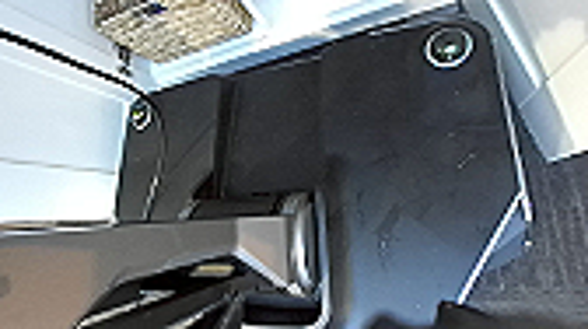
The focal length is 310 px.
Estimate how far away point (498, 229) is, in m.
0.34
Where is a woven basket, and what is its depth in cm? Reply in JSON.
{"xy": [169, 22], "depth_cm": 68.6}
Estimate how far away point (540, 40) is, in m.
0.41
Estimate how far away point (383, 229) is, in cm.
39.1
